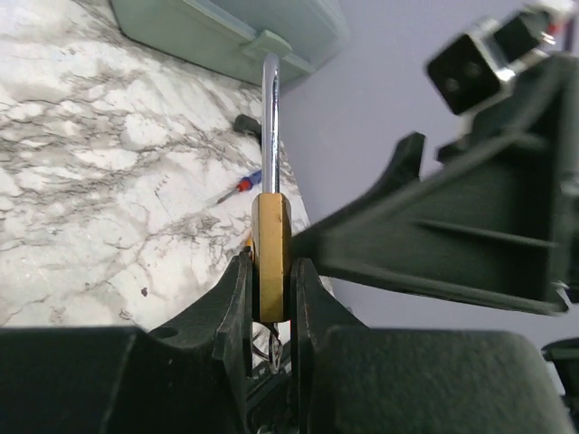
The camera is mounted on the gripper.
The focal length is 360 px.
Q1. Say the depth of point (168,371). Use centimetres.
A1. It's 4.5 centimetres away.

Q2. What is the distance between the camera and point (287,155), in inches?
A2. I'd estimate 31.1 inches.

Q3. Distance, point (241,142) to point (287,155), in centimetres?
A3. Best guess: 17.5 centimetres.

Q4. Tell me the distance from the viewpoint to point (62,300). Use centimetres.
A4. 29.8 centimetres.

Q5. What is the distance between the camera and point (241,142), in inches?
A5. Around 25.0 inches.

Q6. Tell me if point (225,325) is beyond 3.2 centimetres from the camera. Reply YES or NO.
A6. YES

